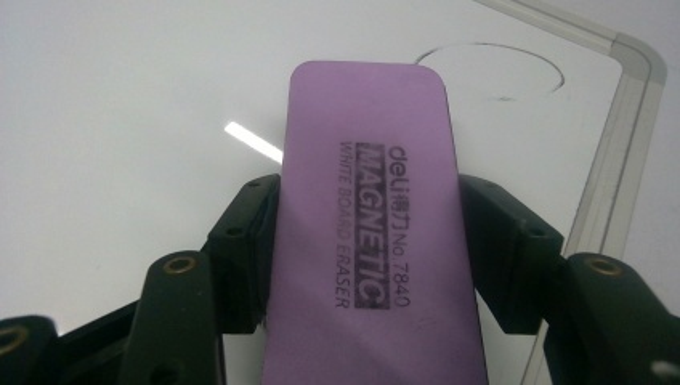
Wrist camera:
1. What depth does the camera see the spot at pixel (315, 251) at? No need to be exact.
9cm
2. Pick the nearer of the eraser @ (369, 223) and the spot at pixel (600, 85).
the eraser @ (369, 223)
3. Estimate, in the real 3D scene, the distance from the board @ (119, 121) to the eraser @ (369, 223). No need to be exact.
11cm
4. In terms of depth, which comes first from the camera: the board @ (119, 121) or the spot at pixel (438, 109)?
the spot at pixel (438, 109)
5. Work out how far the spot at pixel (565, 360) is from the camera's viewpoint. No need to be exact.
6cm
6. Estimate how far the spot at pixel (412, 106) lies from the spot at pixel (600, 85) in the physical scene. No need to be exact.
11cm
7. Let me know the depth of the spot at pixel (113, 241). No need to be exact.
12cm
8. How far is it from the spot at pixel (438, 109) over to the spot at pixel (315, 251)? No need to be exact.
6cm
